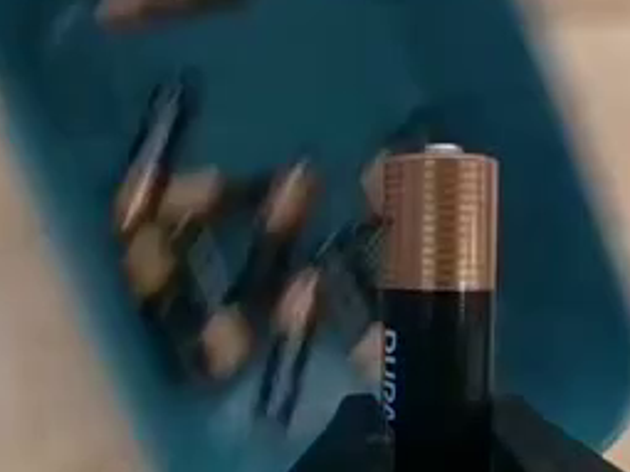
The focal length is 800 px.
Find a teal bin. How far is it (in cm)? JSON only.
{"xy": [374, 35], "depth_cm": 28.2}
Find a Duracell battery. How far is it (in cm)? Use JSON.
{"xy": [441, 181], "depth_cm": 9.5}
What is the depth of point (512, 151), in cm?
25.2
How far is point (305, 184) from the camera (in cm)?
27.9
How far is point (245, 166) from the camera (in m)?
0.275
